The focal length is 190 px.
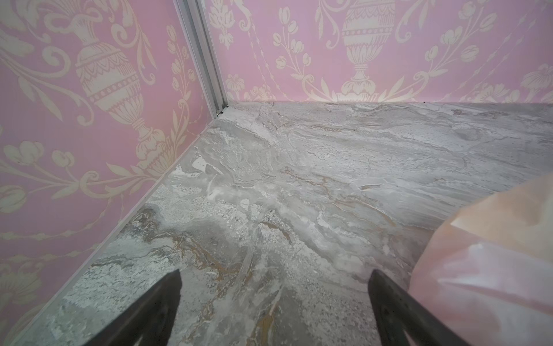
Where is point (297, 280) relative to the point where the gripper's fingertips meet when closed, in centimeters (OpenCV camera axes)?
(2.1, 3.7, 7.1)

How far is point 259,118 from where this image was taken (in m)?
0.375

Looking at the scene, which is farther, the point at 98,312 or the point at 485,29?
the point at 485,29

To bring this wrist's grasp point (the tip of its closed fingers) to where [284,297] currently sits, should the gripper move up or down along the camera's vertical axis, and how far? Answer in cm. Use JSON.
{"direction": "down", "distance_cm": 4.6}

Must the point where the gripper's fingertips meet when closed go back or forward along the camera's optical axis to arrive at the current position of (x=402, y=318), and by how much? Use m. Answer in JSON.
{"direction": "back", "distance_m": 0.024}

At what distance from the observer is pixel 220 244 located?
7.78 inches

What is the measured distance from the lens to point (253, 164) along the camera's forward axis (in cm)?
28.1

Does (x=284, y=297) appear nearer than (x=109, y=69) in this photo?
Yes

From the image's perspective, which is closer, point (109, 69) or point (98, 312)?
point (98, 312)

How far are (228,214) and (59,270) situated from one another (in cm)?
21.4

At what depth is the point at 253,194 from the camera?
0.240 m

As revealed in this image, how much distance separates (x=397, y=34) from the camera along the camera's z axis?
1.078ft

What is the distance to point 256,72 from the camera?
17.10 inches

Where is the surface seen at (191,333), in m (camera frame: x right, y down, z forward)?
(-0.063, 0.116, 0.147)

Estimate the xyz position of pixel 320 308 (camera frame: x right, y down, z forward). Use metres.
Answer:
(0.036, 0.100, 0.149)

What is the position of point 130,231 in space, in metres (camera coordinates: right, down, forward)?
(-0.164, 0.066, 0.221)

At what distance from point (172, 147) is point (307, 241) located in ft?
1.050

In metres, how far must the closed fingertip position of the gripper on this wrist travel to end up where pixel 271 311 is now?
0.078

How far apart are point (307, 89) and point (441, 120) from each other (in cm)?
24.6

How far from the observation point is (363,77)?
0.384m

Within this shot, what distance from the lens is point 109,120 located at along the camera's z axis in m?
0.268

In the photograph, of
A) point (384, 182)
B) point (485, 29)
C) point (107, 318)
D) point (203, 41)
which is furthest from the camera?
point (203, 41)

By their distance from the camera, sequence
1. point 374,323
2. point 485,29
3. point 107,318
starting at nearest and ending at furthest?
1. point 374,323
2. point 107,318
3. point 485,29

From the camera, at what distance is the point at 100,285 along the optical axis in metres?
0.181

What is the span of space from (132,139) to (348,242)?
1.091ft

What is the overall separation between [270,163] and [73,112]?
0.244 meters

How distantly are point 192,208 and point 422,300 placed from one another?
0.224m
